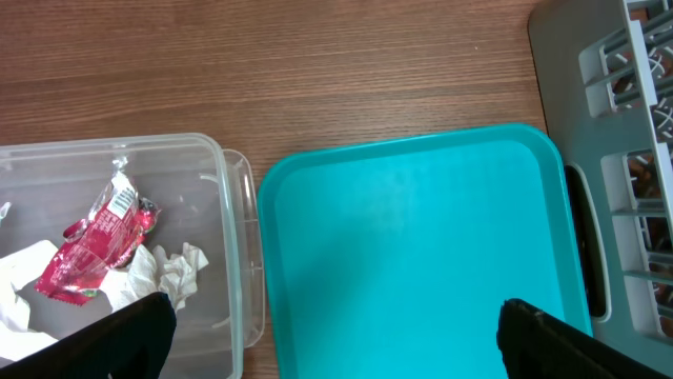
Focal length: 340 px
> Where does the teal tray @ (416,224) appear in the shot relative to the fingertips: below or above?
above
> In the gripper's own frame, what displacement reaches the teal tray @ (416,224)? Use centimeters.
8.0 centimeters right / 11.0 centimeters down / 22.2 centimeters forward
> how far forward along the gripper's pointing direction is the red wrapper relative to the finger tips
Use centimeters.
17.8 centimeters
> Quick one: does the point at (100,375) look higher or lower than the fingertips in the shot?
lower
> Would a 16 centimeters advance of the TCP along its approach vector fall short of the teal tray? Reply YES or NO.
YES
